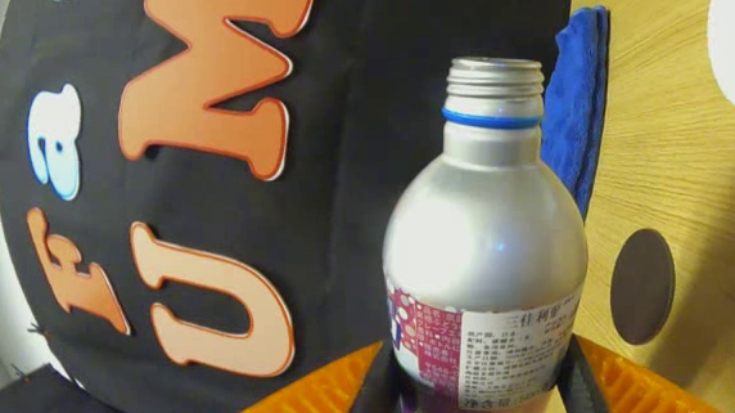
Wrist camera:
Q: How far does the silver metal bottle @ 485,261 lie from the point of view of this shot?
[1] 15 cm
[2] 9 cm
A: 2
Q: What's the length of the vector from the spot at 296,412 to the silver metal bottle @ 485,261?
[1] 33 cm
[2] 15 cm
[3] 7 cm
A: 3
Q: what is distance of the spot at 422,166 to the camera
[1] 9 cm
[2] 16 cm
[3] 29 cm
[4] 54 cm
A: 4
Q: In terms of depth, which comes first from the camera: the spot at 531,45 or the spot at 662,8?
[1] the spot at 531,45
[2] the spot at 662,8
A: 2
